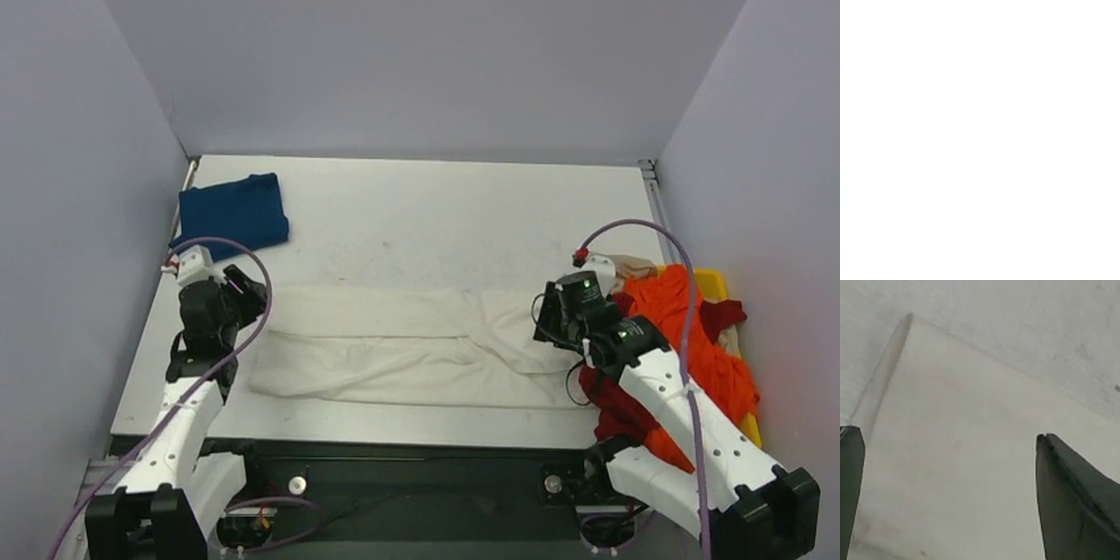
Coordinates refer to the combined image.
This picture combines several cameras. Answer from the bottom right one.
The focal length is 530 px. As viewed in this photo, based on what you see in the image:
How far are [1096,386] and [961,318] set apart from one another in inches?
3.79

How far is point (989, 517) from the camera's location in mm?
282

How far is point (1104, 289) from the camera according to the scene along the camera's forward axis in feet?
1.12

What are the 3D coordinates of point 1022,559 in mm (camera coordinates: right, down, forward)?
(23, 74, 287)

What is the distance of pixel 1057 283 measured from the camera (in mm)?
326

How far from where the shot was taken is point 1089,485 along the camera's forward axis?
102mm

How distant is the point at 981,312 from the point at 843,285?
79 mm

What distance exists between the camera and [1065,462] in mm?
117

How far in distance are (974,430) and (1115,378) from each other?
10.6 centimetres

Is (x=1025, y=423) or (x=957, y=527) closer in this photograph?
(x=957, y=527)

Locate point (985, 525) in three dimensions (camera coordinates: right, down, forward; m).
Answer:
(0.003, 0.055, 0.280)

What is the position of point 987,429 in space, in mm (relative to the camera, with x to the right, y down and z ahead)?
(4, 5, 289)

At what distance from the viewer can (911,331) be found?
0.28 metres

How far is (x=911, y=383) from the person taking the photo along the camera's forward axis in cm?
27.4

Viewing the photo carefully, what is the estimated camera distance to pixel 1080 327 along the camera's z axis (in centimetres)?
32.9

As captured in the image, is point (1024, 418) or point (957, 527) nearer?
point (957, 527)

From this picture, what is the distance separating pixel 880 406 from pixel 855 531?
61 millimetres

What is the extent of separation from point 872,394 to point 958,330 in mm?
62

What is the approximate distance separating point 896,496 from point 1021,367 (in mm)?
103

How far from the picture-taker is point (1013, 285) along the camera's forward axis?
31.1cm
